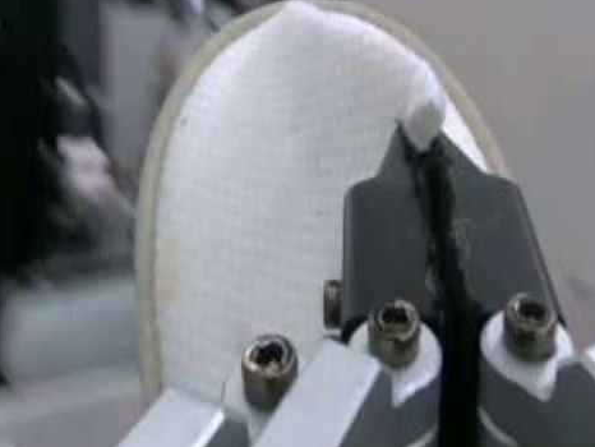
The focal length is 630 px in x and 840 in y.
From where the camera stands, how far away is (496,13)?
5.132ft

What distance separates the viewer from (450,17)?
1.712m

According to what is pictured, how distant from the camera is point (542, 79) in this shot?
1454 mm

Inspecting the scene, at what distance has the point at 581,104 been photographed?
1361mm

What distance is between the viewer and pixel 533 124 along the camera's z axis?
1.487 metres

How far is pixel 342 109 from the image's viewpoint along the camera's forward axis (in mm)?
157
